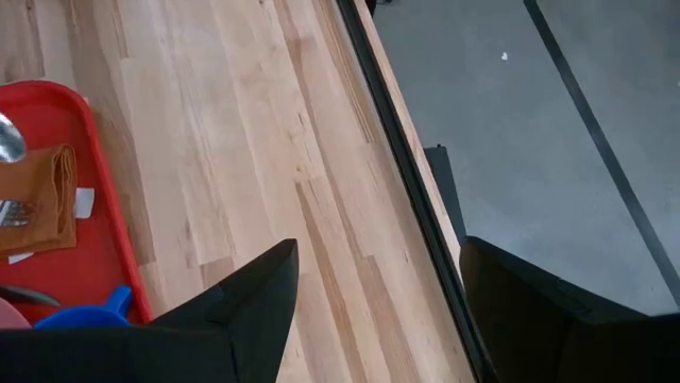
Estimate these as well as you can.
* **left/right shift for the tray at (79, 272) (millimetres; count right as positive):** -307
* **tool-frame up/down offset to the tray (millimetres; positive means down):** 161
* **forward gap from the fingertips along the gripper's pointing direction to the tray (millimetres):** 229
